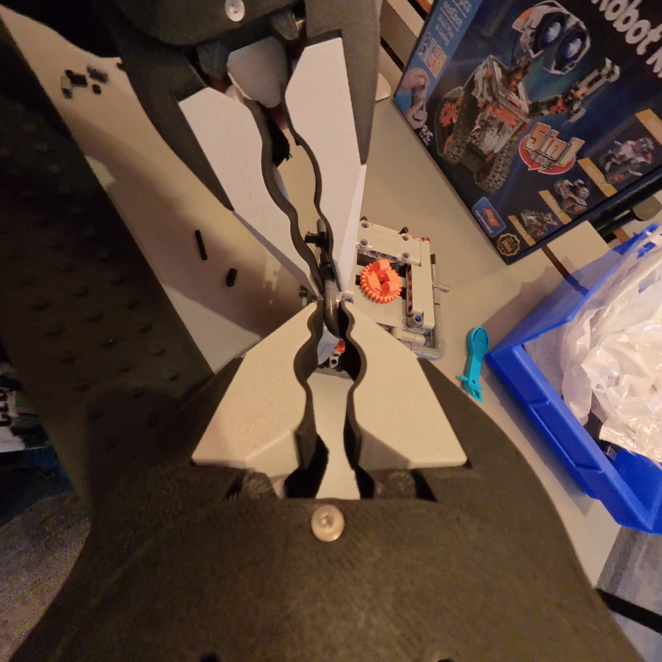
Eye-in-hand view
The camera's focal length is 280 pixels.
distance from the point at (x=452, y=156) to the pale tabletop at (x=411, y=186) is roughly 0.077 metres
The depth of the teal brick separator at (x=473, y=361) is 0.306 metres.
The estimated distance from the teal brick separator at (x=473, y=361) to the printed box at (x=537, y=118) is 0.273 metres.
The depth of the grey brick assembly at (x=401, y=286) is 0.192 metres.
